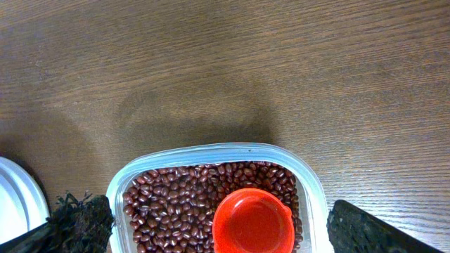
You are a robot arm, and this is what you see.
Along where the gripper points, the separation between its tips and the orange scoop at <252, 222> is 0.055m.
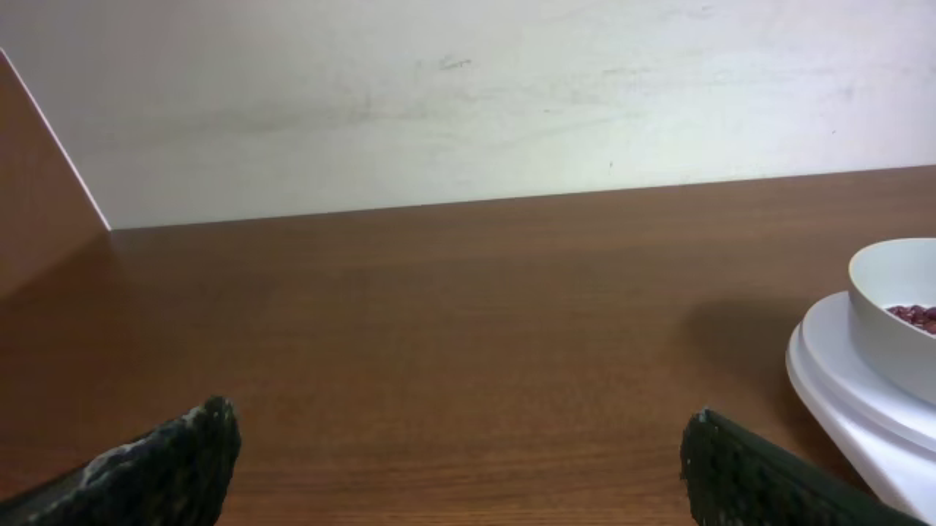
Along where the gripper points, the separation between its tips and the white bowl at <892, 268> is 0.191m.
